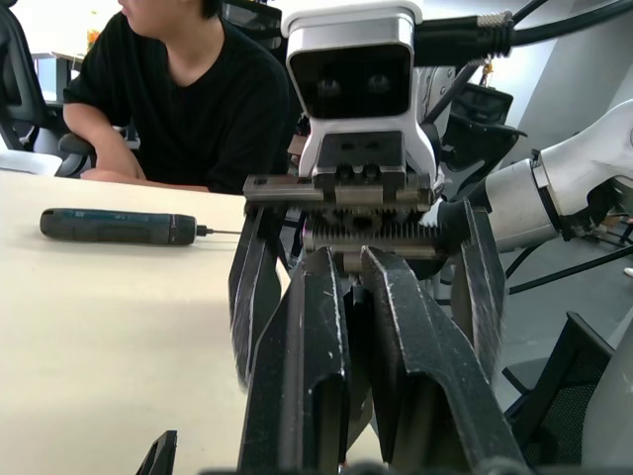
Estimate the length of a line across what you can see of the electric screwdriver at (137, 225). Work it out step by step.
Physical size: about 3.9 cm
Edges: (137, 243), (138, 212)
Apparent size = sqrt((138 - 137)^2 + (243 - 212)^2) = 31 px
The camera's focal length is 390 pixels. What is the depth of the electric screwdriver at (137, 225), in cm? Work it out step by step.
Distance from the camera = focal length * physical size / apparent size = 390 * 3.9 / 31 = 49.1 cm
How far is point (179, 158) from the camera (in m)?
0.92
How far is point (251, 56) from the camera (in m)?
0.85
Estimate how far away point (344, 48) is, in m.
0.12
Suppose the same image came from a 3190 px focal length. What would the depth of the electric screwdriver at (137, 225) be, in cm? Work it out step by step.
Distance from the camera = focal length * physical size / apparent size = 3190 * 3.9 / 31 = 401.3 cm
